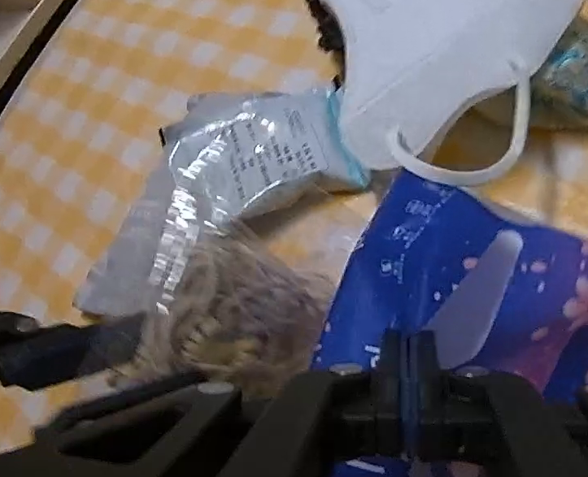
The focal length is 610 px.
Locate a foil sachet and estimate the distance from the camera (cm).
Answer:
(252, 158), 29.7 cm

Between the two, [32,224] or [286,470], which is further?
[32,224]

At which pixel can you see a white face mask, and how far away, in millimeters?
[441,45], 251 millimeters

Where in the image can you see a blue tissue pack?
(481,280)

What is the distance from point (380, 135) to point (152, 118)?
0.174m

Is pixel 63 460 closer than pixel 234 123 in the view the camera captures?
Yes

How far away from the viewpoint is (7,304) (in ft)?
1.171

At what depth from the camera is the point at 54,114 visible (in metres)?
0.423

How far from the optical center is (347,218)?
287mm

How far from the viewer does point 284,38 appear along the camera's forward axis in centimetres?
36.1

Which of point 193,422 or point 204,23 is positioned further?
point 204,23

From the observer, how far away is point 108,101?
15.75 inches

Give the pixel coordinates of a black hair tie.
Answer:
(328, 29)

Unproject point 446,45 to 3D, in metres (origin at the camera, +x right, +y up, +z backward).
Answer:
(0.065, 0.085, -0.250)

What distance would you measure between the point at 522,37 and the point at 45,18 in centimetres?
43.8

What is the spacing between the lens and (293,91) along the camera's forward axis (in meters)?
0.337

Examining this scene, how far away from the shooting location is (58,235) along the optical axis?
362 mm

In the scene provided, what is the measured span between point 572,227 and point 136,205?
0.222 meters

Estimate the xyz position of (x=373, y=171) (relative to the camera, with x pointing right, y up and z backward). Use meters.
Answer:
(0.038, 0.032, -0.289)

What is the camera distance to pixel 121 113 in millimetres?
389

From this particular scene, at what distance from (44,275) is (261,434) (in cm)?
31.1
